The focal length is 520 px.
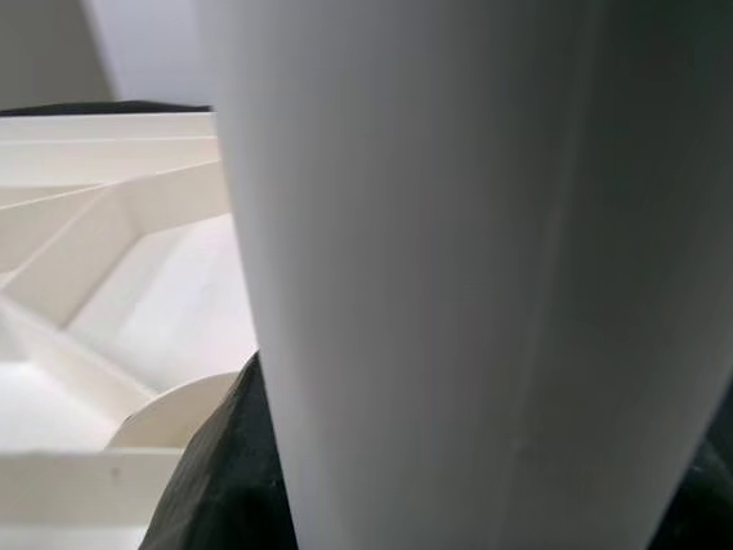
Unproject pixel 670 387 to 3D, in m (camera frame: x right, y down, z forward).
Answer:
(0.032, 0.012, 0.053)

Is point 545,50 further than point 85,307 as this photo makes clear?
No

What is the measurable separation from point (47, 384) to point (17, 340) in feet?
0.09

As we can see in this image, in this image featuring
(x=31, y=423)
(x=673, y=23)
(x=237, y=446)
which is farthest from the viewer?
(x=31, y=423)

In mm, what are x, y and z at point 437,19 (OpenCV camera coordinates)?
(5, -18, 37)

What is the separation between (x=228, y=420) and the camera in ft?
0.22

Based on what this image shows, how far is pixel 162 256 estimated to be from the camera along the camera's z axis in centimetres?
32.7

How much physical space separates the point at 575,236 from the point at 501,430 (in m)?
0.02

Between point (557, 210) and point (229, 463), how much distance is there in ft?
0.15

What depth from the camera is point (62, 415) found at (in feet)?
0.74

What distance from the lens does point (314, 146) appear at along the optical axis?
0.04 meters

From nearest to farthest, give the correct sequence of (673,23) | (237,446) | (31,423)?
(673,23) < (237,446) < (31,423)

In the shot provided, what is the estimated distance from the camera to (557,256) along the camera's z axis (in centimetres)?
4.4

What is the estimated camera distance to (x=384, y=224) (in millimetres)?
44

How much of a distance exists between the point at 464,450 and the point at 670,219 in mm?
30

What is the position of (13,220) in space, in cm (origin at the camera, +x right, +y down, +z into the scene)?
(-20.0, -3.1, 30.0)

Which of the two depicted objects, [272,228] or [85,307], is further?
[85,307]

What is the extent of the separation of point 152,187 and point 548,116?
1.108ft

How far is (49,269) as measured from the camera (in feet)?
0.88

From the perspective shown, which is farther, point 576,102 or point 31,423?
point 31,423

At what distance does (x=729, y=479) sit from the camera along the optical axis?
6.0cm

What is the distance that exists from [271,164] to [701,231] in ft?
0.12

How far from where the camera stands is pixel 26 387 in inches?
9.46
